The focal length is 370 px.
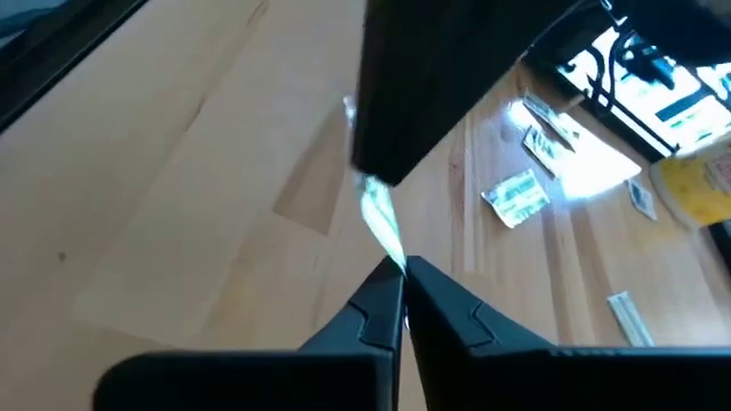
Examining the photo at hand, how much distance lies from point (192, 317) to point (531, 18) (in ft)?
0.482

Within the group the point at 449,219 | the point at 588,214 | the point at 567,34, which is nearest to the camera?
the point at 449,219

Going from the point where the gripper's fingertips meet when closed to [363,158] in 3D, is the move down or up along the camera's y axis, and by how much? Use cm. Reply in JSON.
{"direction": "up", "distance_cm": 2.9}

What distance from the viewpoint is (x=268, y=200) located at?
187 millimetres

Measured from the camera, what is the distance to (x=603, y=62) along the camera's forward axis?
0.476m

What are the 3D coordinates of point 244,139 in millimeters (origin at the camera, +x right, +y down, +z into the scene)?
(-65, -35, 197)

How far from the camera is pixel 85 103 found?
0.162 metres

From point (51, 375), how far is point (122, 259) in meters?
0.042

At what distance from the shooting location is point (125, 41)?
18.7 cm

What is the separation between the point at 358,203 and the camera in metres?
0.222

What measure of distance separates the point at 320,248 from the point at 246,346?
0.193 ft

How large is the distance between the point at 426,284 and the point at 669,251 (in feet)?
1.636

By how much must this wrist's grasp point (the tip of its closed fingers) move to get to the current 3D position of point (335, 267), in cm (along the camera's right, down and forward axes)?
(-2.7, 1.2, 8.0)

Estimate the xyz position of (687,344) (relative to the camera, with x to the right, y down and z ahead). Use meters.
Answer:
(0.304, 0.131, 0.353)

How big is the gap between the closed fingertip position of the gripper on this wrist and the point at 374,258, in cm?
9.6

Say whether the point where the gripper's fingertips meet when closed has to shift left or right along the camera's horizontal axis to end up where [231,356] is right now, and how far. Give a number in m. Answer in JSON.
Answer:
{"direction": "left", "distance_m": 0.024}

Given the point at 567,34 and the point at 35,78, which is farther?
the point at 567,34

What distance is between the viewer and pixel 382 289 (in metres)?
0.082

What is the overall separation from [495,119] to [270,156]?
9.45 inches

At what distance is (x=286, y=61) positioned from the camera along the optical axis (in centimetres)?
24.1

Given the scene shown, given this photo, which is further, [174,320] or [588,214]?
[588,214]

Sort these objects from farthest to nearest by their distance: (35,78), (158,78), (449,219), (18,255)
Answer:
(449,219) → (158,78) → (35,78) → (18,255)

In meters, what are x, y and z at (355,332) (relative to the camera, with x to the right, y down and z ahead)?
(-0.002, 0.022, 0.064)

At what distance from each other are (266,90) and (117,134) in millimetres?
85

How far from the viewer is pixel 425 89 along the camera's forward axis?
74 mm

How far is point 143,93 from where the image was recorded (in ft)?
0.588

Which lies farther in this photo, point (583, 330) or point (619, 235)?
point (619, 235)
